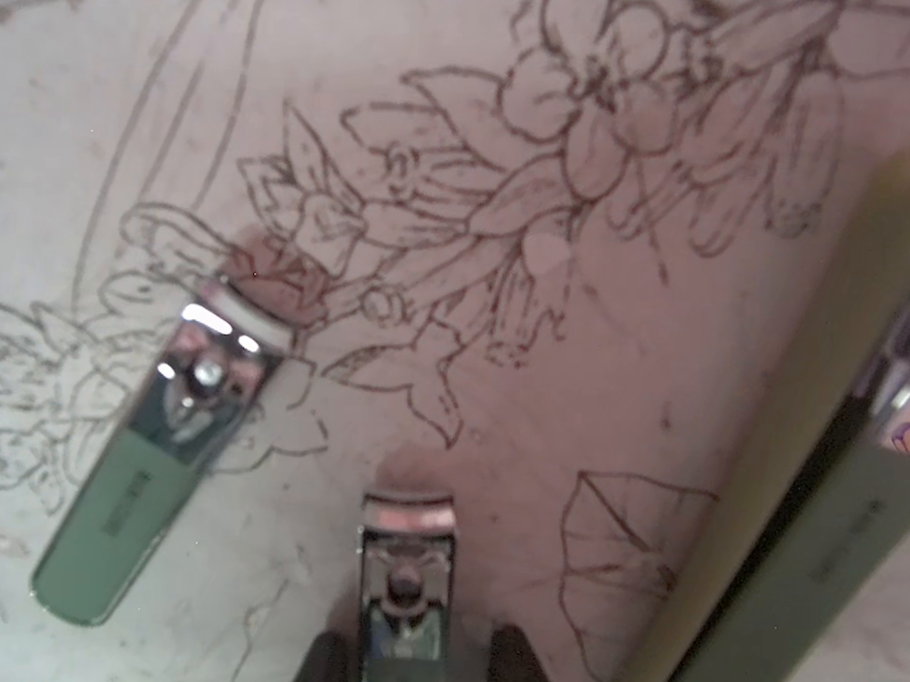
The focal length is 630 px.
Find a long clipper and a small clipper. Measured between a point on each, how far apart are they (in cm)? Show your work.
Long clipper: at (410, 523), depth ≈ 8.2 cm
Small clipper: at (231, 341), depth ≈ 7.1 cm
Difference across the image ≈ 3.0 cm
Depth difference = 8.2 - 7.1 = 1.1 cm
Straight-line distance = √(difference across the image² + depth difference²) = √(3.0² + 1.1²) = 3.2 cm
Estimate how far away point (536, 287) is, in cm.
7.9
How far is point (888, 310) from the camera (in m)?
0.07
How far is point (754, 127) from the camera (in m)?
0.07
